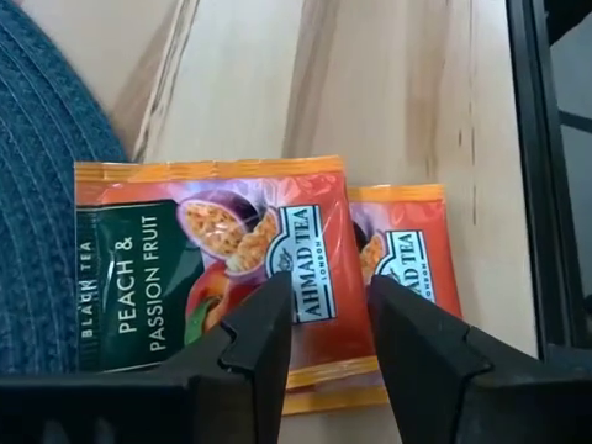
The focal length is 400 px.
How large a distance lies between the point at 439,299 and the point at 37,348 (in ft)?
0.349

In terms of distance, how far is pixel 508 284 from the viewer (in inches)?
5.21

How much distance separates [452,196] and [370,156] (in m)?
0.032

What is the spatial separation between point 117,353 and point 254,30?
0.367ft

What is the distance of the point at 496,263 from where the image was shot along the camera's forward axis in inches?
5.26

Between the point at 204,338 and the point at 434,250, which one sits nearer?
the point at 204,338

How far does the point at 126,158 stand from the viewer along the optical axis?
114mm

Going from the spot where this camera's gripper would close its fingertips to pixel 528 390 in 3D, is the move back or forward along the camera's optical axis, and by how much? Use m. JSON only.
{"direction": "back", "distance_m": 0.063}

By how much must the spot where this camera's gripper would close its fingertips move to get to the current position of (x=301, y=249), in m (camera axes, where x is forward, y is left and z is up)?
(0.001, 0.010, 0.012)

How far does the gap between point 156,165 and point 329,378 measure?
7.4 cm

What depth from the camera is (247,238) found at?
108 mm

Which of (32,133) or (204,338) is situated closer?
(204,338)

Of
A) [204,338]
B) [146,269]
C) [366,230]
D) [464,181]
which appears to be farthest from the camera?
[464,181]

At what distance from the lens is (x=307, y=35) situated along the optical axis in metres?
0.145

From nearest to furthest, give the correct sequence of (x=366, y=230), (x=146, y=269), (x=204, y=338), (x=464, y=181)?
1. (x=204, y=338)
2. (x=146, y=269)
3. (x=366, y=230)
4. (x=464, y=181)

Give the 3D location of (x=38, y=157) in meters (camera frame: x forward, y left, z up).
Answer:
(0.108, 0.070, 0.018)

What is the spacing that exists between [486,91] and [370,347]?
0.114 m

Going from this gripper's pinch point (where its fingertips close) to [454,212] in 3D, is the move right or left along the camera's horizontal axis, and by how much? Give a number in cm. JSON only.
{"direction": "right", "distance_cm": 4.2}

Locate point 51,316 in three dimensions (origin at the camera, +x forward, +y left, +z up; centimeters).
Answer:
(9.7, 5.9, -2.3)

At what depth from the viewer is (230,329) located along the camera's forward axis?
0.071 meters

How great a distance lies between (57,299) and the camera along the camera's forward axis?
0.321ft

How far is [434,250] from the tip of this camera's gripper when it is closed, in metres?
0.035

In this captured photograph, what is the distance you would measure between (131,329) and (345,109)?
9.7 cm

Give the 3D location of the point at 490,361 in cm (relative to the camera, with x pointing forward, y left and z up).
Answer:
(6.1, -3.0, -2.2)

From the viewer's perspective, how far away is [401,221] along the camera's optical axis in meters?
0.121

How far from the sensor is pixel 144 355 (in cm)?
9.3
